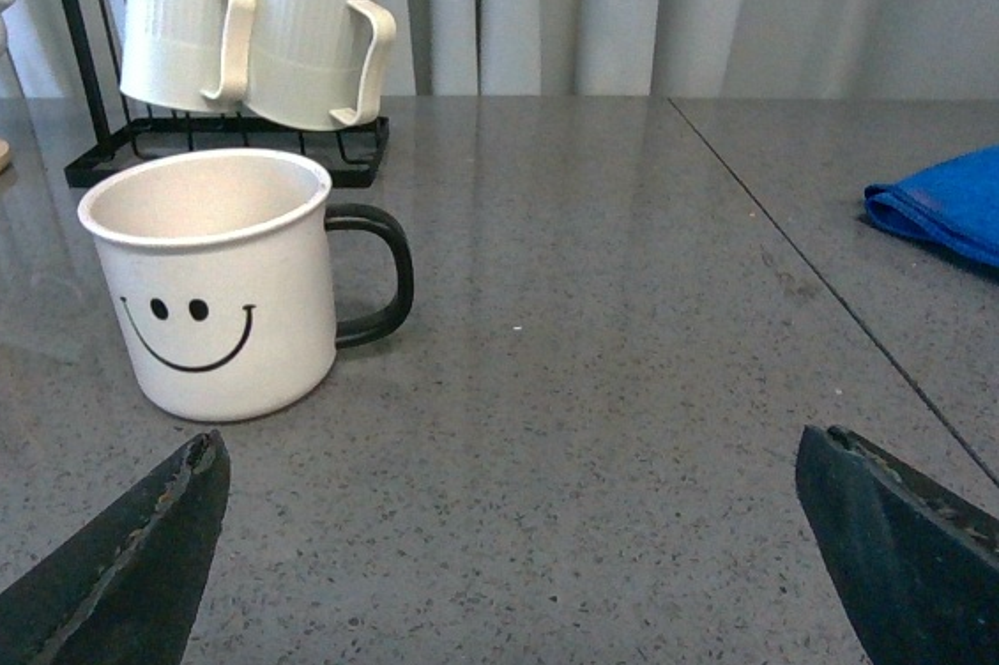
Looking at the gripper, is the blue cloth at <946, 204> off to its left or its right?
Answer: Right.
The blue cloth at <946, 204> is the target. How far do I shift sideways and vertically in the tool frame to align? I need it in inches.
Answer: Right: 11.6 in / down: 3.7 in.
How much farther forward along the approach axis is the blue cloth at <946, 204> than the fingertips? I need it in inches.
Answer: 12.1 in.
